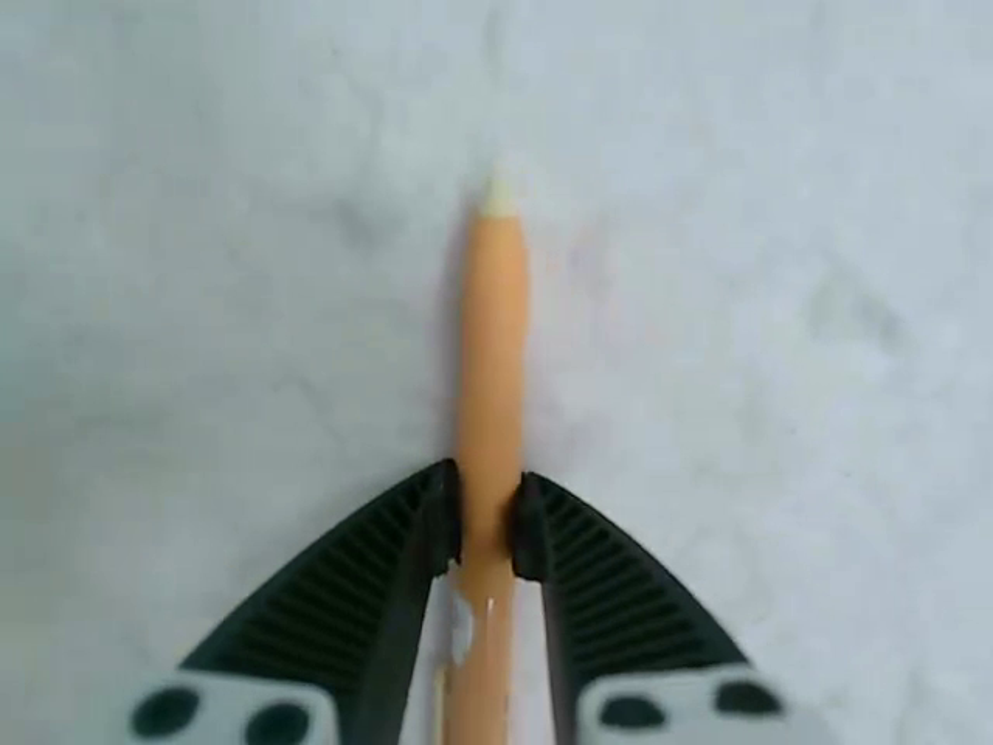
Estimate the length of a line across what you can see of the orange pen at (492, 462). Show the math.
Actual size: about 1.2 cm
Opposite edges: (456, 461), (521, 464)
Size in pixels = sqrt((521 - 456)^2 + (464 - 461)^2) = 65 px
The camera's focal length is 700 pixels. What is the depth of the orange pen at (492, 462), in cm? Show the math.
Depth = focal length * actual size / size in pixels = 700 * 1.2 / 65 = 12.9 cm
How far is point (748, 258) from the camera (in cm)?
12.8
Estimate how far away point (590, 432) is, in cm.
13.3
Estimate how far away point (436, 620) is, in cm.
13.4
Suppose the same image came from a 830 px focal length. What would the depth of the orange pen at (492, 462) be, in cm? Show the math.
Depth = focal length * actual size / size in pixels = 830 * 1.2 / 65 = 15.3 cm
